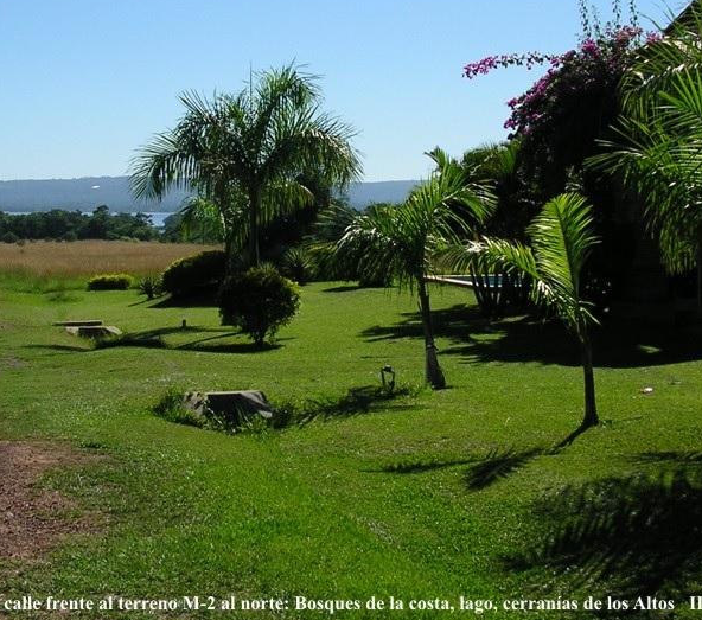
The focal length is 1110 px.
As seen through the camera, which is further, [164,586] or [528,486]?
[528,486]

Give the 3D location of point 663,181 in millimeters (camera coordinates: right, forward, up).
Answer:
(1855, 6771, 767)

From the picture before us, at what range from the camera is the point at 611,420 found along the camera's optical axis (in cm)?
913

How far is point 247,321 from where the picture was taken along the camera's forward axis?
16443 mm

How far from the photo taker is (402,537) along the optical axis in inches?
249

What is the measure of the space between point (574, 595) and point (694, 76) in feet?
11.7

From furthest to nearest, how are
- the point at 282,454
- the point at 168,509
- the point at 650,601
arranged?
the point at 282,454 → the point at 168,509 → the point at 650,601

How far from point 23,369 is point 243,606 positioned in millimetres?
9436

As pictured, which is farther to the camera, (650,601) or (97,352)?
(97,352)

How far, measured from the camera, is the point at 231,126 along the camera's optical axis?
18.4 metres

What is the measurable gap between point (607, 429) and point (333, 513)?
290cm

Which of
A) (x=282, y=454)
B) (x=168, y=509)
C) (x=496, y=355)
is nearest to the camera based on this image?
(x=168, y=509)

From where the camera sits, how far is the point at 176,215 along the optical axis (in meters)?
29.2

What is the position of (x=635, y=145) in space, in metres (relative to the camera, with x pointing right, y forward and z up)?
(1.92, 7.68, 1.12)

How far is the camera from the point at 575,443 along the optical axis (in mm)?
8319

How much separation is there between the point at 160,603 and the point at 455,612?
1387 millimetres

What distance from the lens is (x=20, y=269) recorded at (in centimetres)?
3514

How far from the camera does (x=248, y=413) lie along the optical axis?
10.3m

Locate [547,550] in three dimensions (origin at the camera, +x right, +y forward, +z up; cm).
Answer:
(103, 605, -127)

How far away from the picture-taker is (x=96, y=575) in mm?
5473

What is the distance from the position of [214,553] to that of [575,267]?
421 centimetres

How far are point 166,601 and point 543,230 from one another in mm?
4721
